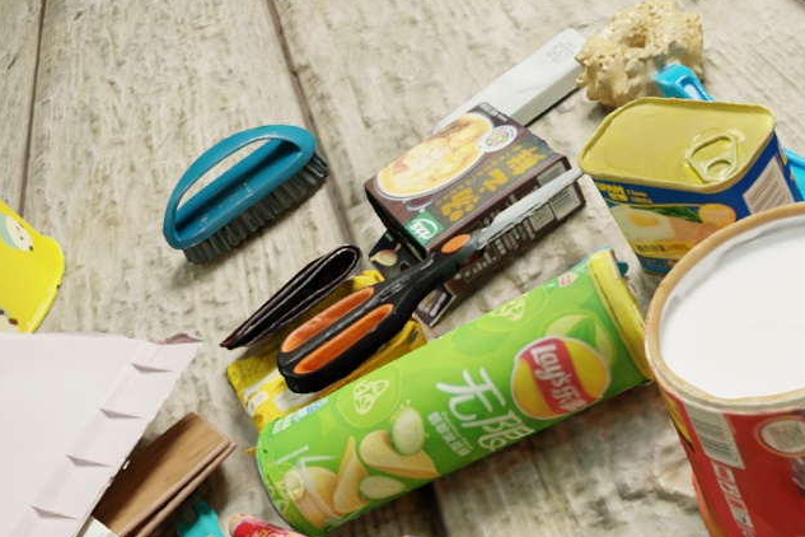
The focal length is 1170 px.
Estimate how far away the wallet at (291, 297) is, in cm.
76.8
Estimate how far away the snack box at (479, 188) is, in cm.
75.8
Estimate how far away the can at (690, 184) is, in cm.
60.7
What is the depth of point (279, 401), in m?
0.705
